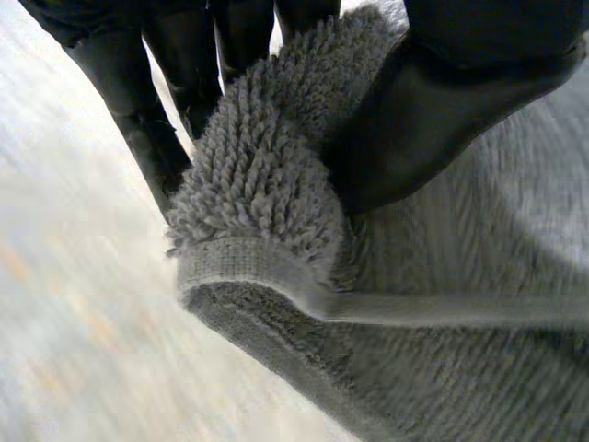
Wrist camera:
Range to pixel (141, 314)? A rough figure will do.
Answer:
Around 55 cm.
Determine whether pixel (205, 404) is located at a distance greater than 100 cm from the camera.
Answer:
No.
Find the depth of pixel (107, 120). A rough figure will do.
Answer:
Around 60 cm.
depth of pixel (82, 357)
A rough figure will do.
Answer:
Around 52 cm.
distance from camera to pixel (217, 399)? A rough figure will do.
Answer:
Around 54 cm.
Along the viewing direction, how far away is pixel (155, 377)? A rough figure will do.
Answer:
Around 53 cm.
Report the depth value at pixel (179, 379). A rough figure will do.
Answer:
Around 54 cm.
